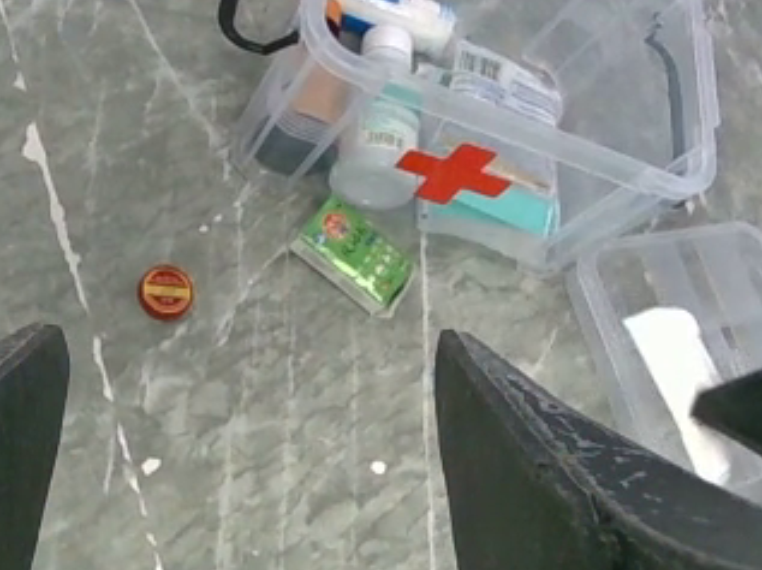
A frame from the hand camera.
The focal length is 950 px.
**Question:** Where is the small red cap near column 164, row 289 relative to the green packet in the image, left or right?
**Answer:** Left.

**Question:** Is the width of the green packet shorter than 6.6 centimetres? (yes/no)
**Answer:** Yes.

